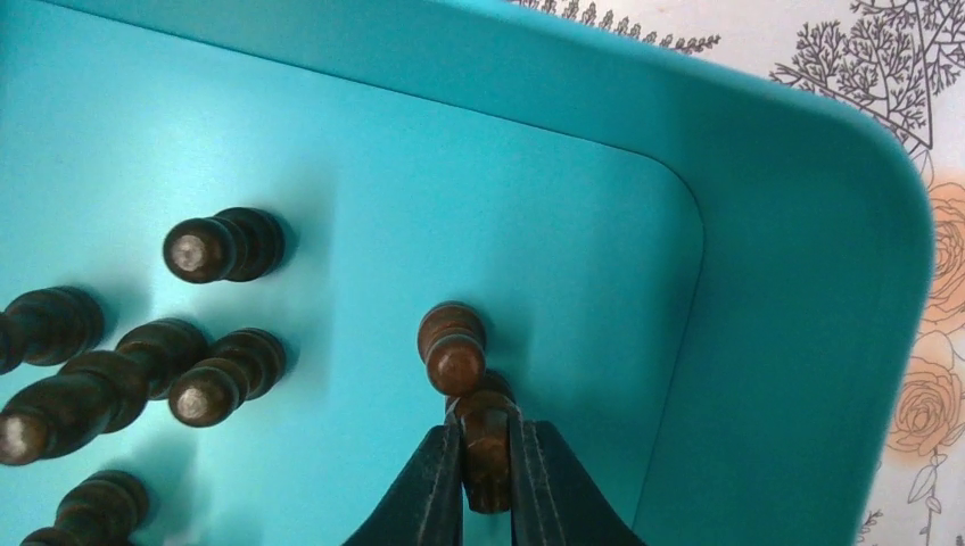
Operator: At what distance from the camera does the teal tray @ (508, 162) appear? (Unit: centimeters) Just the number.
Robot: 11.1
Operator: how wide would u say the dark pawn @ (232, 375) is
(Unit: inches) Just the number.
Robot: 0.4
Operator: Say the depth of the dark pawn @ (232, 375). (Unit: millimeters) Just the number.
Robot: 92
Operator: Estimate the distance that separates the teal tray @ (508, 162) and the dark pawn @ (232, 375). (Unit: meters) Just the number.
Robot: 0.072
